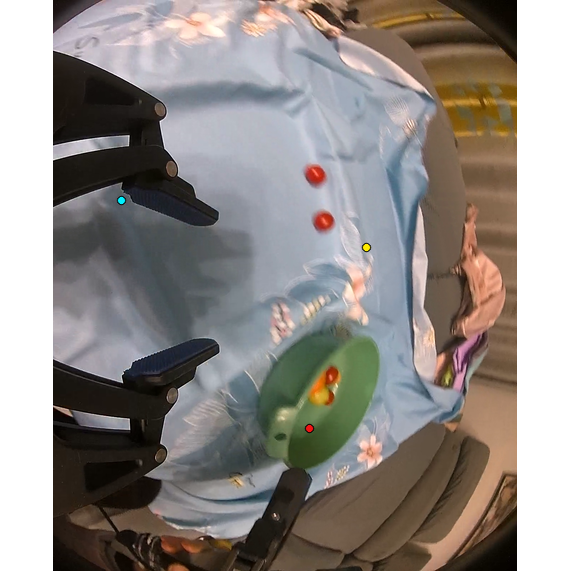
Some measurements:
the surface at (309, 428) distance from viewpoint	30.7 centimetres
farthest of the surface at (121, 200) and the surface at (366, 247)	the surface at (366, 247)
